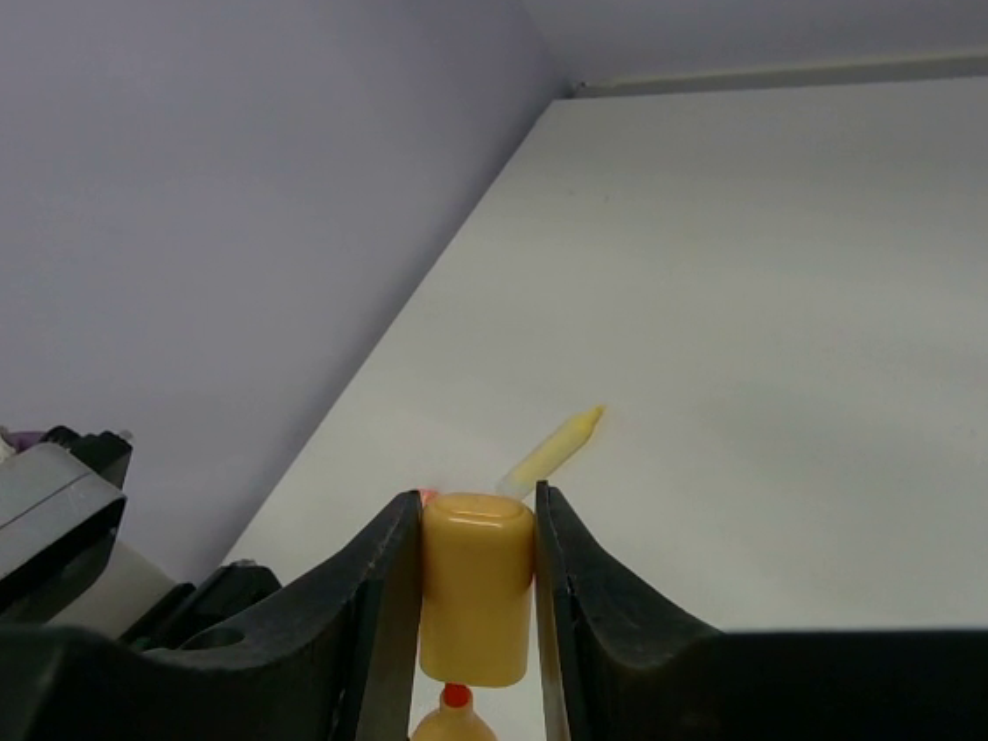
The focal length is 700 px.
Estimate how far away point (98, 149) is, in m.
0.560
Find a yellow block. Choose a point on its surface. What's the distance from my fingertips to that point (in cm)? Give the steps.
Where the fingertips would meet: at (479, 506), depth ≈ 14.9 cm
Yellow block: at (479, 535), depth ≈ 13.3 cm
Forward = object depth − fingertip depth = 13.3 − 14.9 = -1.6 cm
Right of the fingertips ≈ 0.0 cm
Down from the fingertips ≈ 0.4 cm
Straight-line distance = √(forward² + right² + down²) = √((-1.6)² + 0.0² + 0.4²) = 1.6 cm
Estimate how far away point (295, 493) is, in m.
0.695
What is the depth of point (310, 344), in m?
0.722
